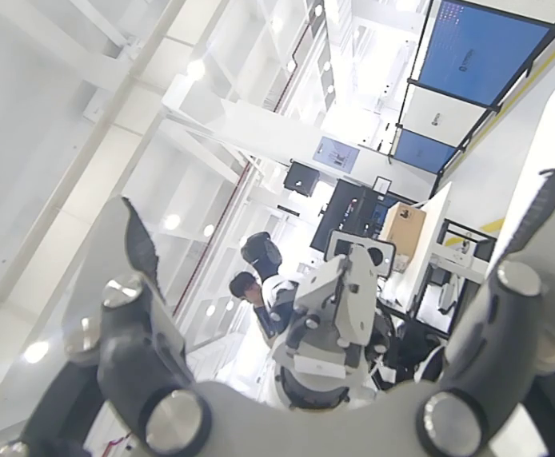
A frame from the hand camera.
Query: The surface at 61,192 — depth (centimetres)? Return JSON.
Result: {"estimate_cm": 375.1}
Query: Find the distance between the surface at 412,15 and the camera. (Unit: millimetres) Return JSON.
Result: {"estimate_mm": 5153}
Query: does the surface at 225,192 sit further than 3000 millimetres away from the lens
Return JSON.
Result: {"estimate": true}
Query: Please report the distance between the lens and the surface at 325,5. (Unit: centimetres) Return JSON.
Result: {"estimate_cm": 559.6}
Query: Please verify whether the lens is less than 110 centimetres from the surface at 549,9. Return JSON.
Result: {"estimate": false}
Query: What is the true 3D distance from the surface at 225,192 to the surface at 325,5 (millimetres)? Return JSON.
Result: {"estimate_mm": 3626}
